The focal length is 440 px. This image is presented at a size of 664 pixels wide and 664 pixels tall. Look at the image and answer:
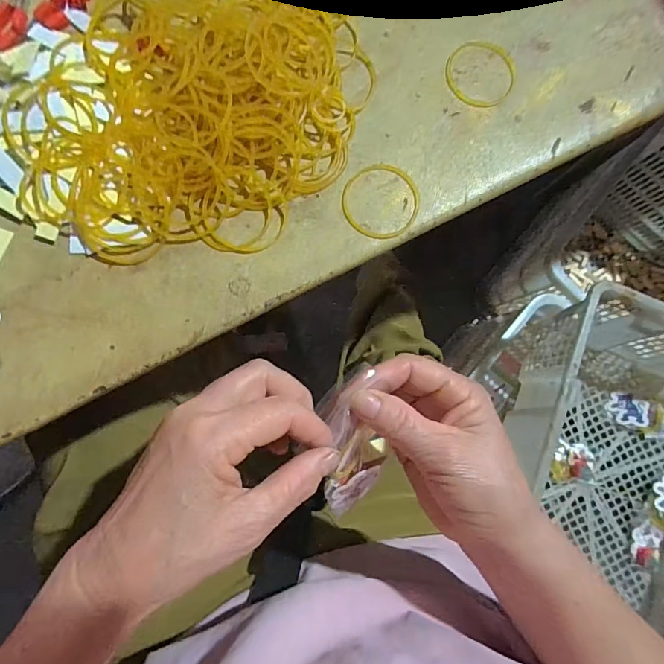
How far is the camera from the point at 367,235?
0.891 feet

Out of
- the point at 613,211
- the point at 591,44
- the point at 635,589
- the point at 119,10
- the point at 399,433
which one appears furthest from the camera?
the point at 613,211

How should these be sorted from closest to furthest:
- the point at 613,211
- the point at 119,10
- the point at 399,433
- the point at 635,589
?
the point at 399,433 < the point at 119,10 < the point at 635,589 < the point at 613,211

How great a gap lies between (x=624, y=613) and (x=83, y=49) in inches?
18.19

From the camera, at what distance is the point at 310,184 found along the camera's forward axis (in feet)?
0.890

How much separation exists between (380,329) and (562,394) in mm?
254

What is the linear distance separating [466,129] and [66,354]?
282mm

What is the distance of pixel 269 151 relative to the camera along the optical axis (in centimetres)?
26.1

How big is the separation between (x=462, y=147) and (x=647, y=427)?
2.145ft

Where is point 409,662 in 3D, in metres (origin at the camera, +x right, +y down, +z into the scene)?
(0.044, 0.188, 0.247)

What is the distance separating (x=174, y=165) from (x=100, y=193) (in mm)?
45

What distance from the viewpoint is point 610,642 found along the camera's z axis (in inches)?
9.66

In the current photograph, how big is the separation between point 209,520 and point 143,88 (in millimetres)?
249

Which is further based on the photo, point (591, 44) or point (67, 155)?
point (591, 44)

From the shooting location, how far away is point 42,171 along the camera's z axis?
0.246m

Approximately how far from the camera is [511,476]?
0.232 meters

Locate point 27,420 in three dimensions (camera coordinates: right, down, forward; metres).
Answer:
(-0.165, 0.048, 0.236)

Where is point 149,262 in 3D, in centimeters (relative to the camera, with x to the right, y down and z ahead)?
(-10.7, -4.1, 25.5)

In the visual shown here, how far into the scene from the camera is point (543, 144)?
292 millimetres

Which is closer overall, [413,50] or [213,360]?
[413,50]

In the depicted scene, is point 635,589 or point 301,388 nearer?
point 301,388

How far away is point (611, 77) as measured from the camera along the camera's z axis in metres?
0.301

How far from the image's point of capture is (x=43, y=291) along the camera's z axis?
0.809 feet
